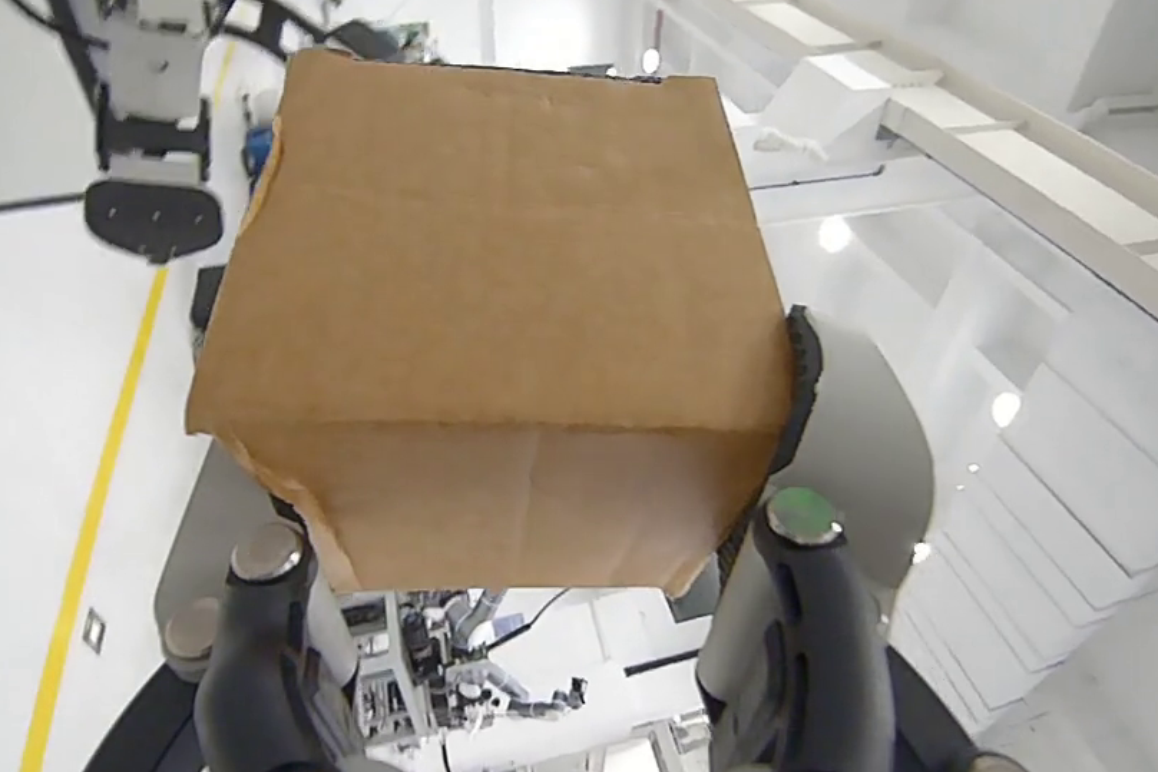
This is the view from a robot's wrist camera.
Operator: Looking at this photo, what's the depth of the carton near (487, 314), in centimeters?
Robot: 9.6
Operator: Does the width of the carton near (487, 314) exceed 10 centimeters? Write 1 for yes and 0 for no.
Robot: 0
